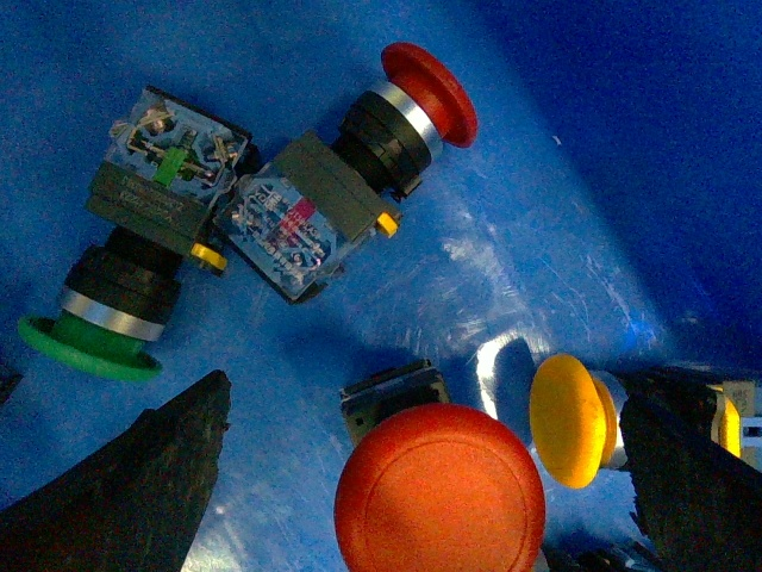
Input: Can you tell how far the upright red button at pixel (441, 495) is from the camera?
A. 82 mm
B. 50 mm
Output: A
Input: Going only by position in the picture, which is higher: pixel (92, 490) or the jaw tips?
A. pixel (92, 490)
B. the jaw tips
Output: B
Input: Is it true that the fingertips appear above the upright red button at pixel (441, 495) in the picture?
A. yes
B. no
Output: A
